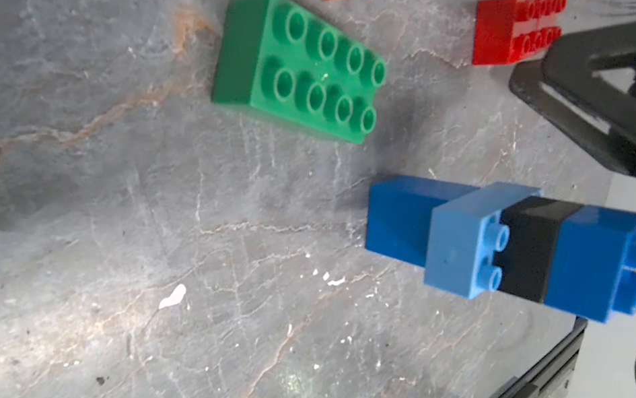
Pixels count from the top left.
[request] What's the camera depth reading for the point at column 503, row 319? (Unit: m) Answer in JSON.
[reply] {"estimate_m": 0.451}
[request] Work out how far the point at column 387, row 13 is from the camera's viewpoint. (Unit: m) Answer in JSON.
[reply] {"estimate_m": 0.219}
[request] I need to know which of the point at column 550, row 363 and the point at column 493, row 277 is farther from the camera. Answer in JSON.
[reply] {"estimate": "point at column 550, row 363"}
[request] Of the point at column 33, row 218 and the point at column 534, row 258, which sits deeper in the scene? Answer in JSON.
[reply] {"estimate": "point at column 534, row 258"}
[request] please estimate depth for the point at column 519, row 351
(Unit: m) Answer in JSON.
[reply] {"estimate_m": 0.513}
